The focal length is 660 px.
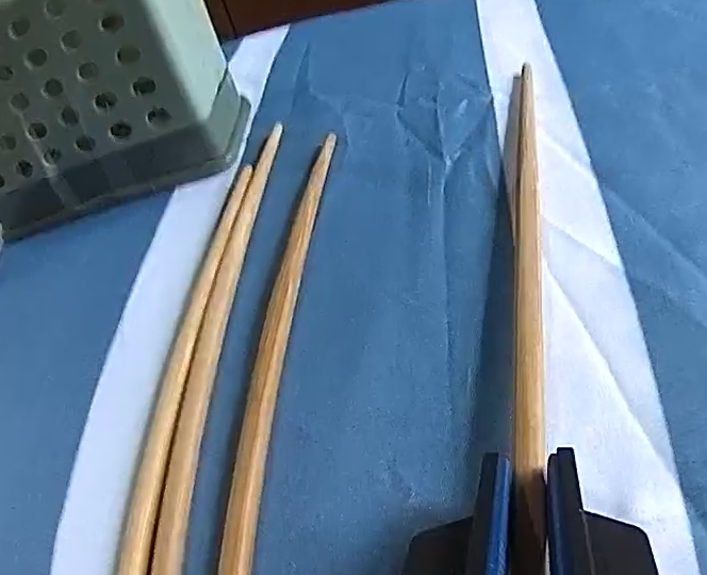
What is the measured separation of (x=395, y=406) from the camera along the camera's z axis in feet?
0.531

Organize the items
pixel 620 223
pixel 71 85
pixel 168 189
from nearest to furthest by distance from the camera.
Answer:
pixel 620 223, pixel 71 85, pixel 168 189

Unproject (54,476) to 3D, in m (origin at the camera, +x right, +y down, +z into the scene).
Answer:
(-0.095, 0.055, 0.182)

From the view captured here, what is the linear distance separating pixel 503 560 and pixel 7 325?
0.229m

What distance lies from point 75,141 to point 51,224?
0.160 feet

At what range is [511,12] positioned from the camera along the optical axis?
0.299 m

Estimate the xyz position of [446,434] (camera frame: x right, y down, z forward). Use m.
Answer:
(0.021, 0.035, 0.151)

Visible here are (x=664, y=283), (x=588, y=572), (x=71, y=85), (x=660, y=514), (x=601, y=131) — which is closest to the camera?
(x=588, y=572)

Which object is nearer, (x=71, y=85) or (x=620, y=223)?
(x=620, y=223)

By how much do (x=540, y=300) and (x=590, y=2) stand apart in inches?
8.08

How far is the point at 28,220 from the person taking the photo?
28.8 cm

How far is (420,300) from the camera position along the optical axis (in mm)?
183

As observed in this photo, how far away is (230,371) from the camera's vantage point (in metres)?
0.188

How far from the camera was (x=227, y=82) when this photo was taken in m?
0.276

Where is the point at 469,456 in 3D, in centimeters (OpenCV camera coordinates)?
(2.6, 3.9, 14.6)

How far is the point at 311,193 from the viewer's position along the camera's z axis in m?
0.227

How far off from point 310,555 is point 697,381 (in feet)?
0.326

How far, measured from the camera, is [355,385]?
0.170m

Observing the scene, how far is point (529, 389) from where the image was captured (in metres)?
0.142

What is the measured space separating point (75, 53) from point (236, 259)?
0.350 ft

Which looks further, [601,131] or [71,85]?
[71,85]

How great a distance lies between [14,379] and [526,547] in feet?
0.628

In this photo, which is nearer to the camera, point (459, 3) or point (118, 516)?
point (118, 516)
